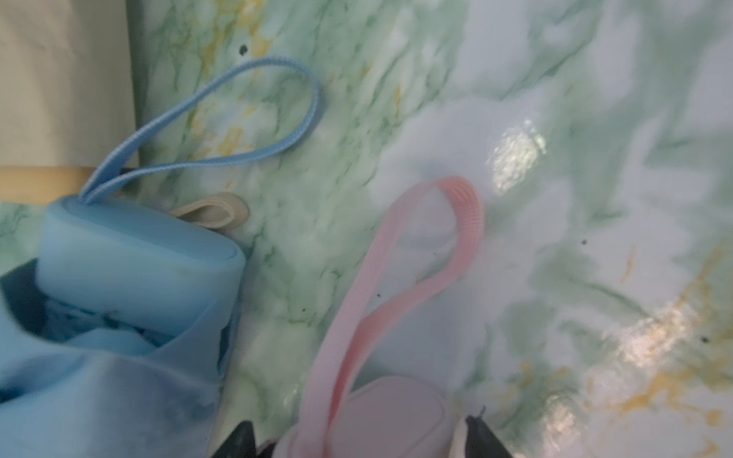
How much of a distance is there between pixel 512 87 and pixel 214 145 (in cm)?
9.4

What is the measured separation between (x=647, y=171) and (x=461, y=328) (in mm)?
60

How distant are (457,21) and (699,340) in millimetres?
100

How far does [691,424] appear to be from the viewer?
3.59 inches

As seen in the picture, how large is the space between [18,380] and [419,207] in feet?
0.368

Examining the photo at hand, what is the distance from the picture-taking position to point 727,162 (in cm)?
8.7

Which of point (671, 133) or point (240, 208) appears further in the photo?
point (240, 208)

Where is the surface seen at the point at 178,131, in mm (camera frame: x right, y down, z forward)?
(-66, -32, 119)

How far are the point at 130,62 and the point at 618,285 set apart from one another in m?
0.157

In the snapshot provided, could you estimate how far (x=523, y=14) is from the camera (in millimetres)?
94

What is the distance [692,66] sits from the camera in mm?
87

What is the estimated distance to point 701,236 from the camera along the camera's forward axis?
0.291ft

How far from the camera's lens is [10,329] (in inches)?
2.96

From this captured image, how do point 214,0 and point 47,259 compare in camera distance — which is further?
point 214,0

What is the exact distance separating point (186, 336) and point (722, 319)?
0.454 ft

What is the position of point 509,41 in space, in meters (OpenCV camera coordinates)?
(0.038, -0.046, 0.095)

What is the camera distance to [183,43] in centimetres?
11.6

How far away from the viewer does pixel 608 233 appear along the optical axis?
0.305 feet

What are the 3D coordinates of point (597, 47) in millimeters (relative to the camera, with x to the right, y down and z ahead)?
(58, -43, 91)

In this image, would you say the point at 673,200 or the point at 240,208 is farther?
the point at 240,208

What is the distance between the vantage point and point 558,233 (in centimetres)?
9.5
